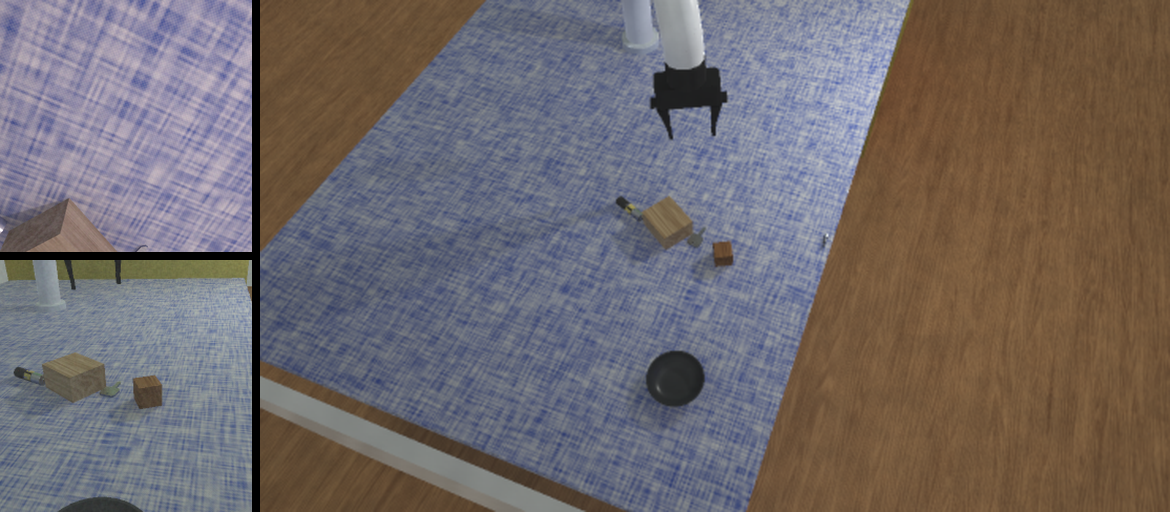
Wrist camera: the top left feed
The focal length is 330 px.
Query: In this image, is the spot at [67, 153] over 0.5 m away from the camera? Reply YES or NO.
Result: NO
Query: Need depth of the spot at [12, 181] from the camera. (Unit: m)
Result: 0.268
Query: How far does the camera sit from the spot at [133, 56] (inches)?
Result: 8.8
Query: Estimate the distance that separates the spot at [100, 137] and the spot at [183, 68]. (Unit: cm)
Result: 8.0
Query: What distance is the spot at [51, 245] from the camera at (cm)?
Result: 24.3
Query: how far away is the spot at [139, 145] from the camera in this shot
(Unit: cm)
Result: 25.4
